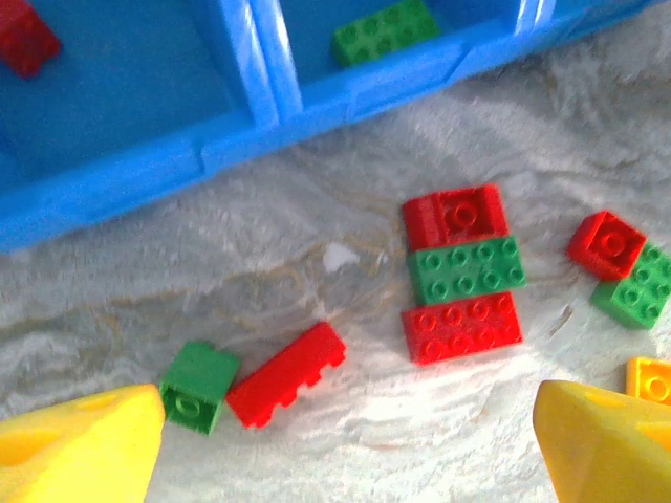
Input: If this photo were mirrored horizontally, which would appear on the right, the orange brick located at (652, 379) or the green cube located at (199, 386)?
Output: The green cube
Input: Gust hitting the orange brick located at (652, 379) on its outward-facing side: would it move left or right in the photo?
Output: Left
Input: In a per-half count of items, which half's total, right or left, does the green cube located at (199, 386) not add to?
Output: Right
